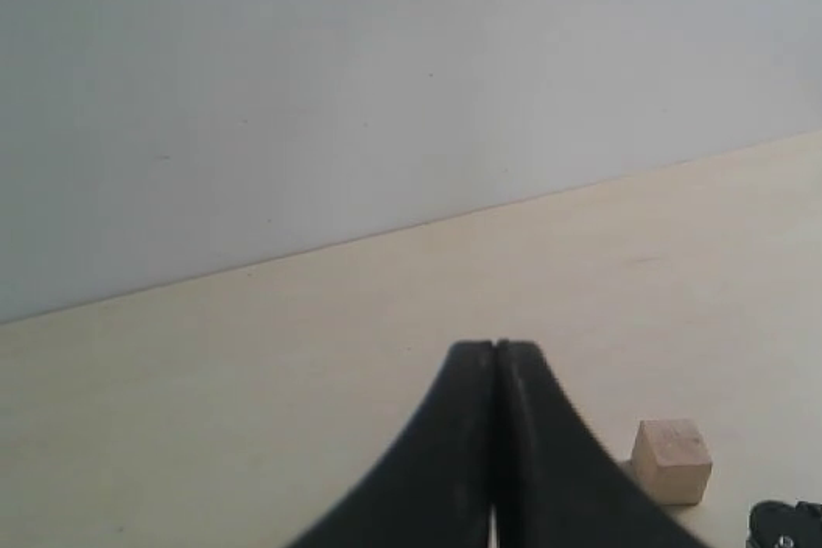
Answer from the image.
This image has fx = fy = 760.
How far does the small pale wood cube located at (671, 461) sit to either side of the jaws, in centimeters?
For the small pale wood cube located at (671, 461): 11.3 cm right.
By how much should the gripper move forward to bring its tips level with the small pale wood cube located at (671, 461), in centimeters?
I'd say 30.5 cm.
